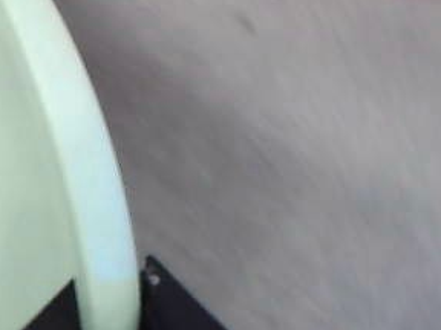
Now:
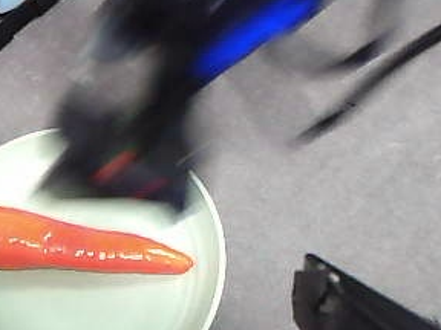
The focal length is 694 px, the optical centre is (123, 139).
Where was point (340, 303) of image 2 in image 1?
on the gripper
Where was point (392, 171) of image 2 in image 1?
out of view
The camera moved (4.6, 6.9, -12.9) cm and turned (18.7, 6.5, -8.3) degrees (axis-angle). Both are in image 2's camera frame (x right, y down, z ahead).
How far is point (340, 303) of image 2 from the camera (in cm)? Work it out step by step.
Same point in image 1: it moves with the camera, so can't triangulate
Depth ≈ 11.0 cm
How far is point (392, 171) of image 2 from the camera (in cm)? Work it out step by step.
Same point in image 1: out of view, so can't triangulate
Depth ≈ 46.1 cm
